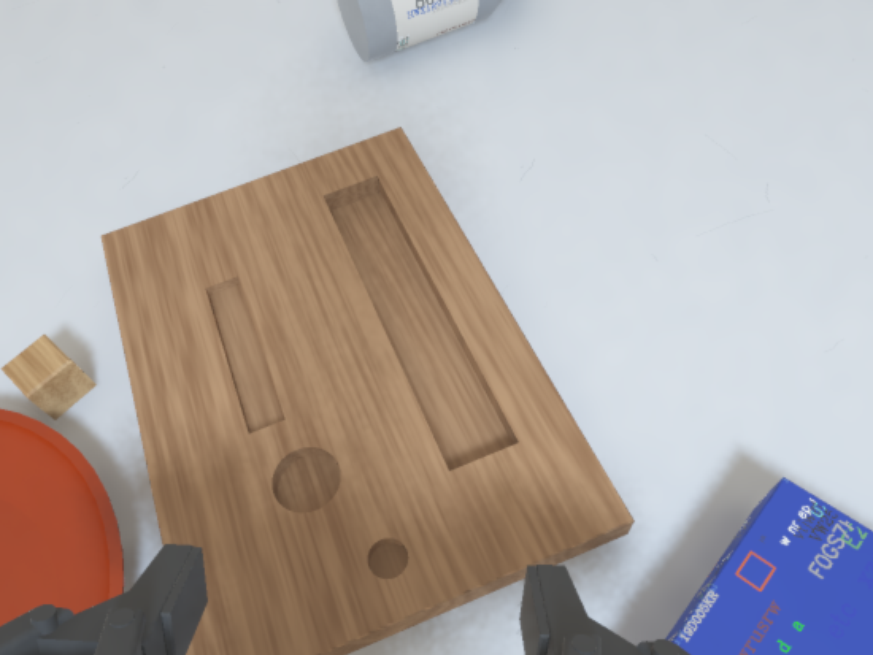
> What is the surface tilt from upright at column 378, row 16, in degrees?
16
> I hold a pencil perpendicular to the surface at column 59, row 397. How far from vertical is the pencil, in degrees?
90
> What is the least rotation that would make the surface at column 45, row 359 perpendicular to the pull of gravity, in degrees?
0
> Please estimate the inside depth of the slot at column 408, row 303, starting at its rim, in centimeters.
1
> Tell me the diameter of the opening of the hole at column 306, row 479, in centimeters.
2
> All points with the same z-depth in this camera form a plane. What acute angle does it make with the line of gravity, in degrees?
56
